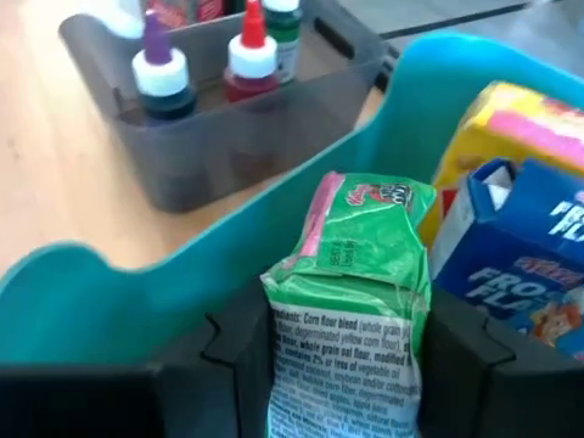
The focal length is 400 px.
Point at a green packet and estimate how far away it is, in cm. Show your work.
Location: (348, 287)
Edge pixels: (272, 304), (429, 309)
Size in the image = √((429 - 272)² + (309 - 304)²) = 157 px
Real size ≈ 3.2 cm
Distance from the camera = focal length × real size / size in the image = 400 × 3.2 / 157 = 8.2 cm
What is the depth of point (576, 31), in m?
2.49
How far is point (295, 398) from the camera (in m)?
0.09
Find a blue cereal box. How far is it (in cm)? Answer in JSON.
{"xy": [540, 231], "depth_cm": 13.0}
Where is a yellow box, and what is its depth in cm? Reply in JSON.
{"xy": [518, 125], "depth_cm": 15.9}
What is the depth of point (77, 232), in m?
0.26
